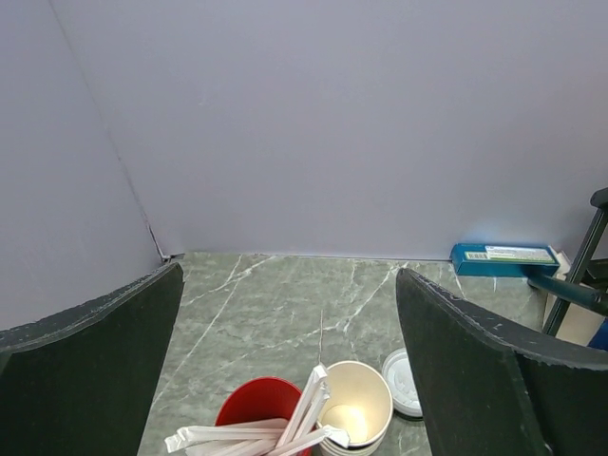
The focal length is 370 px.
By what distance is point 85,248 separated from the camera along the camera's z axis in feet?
1.611

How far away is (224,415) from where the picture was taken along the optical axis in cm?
41.1

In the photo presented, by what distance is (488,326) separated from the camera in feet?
0.286

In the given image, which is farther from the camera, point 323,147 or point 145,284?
point 323,147

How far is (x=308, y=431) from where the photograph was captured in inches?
15.47

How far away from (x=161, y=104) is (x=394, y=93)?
12.83 inches

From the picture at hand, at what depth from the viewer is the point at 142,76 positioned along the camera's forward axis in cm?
49.2

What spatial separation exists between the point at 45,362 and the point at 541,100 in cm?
61.4

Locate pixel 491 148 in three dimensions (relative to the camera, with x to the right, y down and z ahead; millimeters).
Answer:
(290, -125, 567)

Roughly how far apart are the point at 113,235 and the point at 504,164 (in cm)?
62.1

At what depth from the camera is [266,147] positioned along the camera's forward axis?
573 millimetres

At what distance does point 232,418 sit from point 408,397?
25.0 centimetres

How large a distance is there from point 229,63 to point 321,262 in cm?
40.7

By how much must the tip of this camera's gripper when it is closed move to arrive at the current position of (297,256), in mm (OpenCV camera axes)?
(-4, 34, 605)

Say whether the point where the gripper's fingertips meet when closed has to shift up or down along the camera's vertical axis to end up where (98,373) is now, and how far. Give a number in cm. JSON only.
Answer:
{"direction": "down", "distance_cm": 1.7}

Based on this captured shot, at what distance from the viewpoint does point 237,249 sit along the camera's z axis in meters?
0.751

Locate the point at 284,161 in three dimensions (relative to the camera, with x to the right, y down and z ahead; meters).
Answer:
(-0.029, -0.109, 0.592)

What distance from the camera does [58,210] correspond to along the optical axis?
0.437m

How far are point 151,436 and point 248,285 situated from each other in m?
0.285

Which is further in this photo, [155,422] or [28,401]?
[155,422]

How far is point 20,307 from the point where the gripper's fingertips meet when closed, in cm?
37.0

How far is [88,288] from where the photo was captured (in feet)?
1.637

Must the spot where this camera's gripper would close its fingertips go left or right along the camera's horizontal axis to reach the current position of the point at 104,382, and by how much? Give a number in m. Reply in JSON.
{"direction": "left", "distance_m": 0.043}

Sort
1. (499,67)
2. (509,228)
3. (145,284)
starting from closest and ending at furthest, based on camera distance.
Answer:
(145,284), (499,67), (509,228)

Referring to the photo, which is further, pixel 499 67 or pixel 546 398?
pixel 499 67

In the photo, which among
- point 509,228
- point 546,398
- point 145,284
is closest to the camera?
point 546,398

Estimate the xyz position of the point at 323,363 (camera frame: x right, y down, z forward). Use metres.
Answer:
(0.034, 0.215, 0.601)
